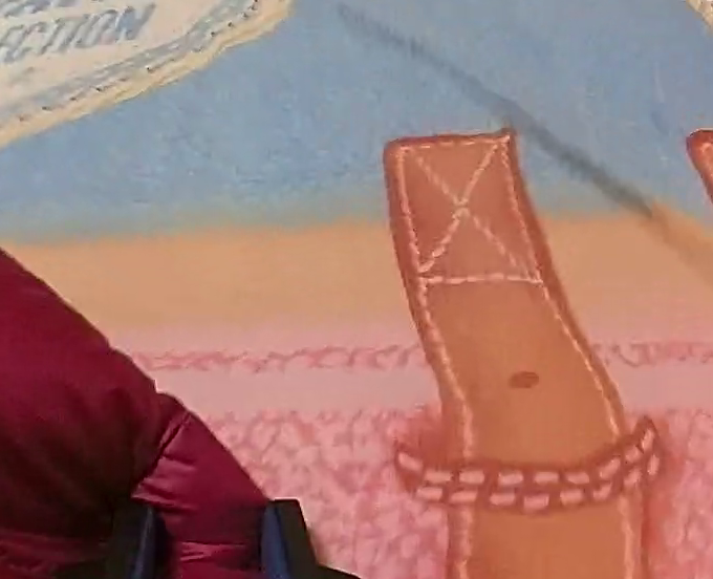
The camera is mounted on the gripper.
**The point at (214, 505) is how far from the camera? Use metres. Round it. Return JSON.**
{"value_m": 0.11}

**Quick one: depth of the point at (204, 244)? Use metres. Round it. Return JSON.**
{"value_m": 0.18}

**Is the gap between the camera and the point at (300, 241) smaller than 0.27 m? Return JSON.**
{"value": true}

